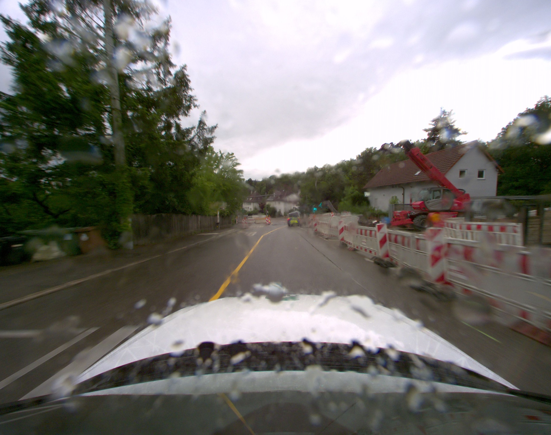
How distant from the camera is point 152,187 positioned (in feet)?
30.2

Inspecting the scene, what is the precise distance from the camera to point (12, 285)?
4.65m

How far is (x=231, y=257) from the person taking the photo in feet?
26.6

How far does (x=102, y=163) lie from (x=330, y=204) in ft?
134

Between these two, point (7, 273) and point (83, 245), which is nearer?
point (7, 273)

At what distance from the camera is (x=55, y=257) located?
770cm

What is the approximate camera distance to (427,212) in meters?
14.9

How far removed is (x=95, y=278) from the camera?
539cm

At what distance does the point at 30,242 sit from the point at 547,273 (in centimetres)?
1291

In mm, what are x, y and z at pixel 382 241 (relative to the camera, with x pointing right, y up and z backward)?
(3085, -756, -6195)

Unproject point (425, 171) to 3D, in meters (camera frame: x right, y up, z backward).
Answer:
(11.18, 3.39, -15.81)

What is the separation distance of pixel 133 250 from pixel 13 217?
17.1ft

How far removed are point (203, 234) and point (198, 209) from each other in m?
3.25

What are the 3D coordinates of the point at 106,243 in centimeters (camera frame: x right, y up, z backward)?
(-723, -115, -863)

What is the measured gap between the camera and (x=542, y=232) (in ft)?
39.5

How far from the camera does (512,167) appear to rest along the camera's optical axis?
36709mm

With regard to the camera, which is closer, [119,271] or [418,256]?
[418,256]

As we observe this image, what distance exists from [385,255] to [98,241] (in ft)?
35.1

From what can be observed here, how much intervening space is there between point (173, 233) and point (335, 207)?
36953 millimetres

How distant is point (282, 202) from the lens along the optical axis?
7672 cm

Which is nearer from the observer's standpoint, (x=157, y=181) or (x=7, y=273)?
(x=7, y=273)

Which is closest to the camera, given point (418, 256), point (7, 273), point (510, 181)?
point (418, 256)

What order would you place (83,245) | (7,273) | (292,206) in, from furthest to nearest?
(292,206)
(83,245)
(7,273)
